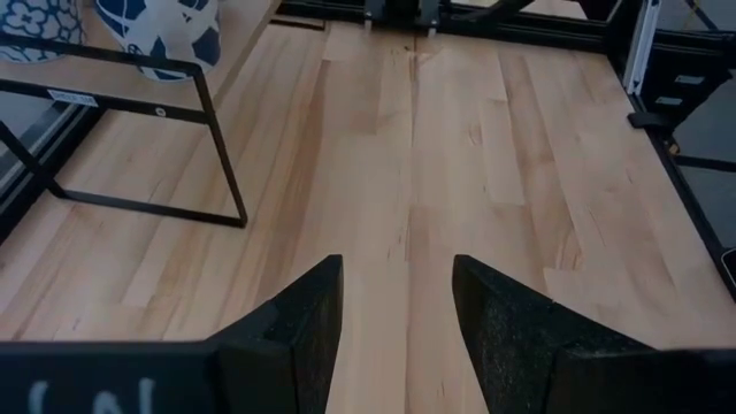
### What's the z-distance of the spot at pixel (x=291, y=133) from the camera in mm? Number only.
464

### ok so the spot at pixel (x=673, y=76) and the spot at pixel (x=414, y=110), which one is further away from the camera in this shot
spot at pixel (x=673, y=76)

### What's the distance from my viewpoint to the spot at pixel (x=496, y=280) in mm? Number only.
87

### Would the spot at pixel (x=105, y=185) be more than 200mm from the camera in this shot? Write 1 for yes and 0 for no.
1

### what depth is the spot at pixel (x=713, y=307) at
Report lengths in mm. Number only.
373

### camera to the spot at pixel (x=622, y=253) distance pls
Report lengths in mm. Number only.
402

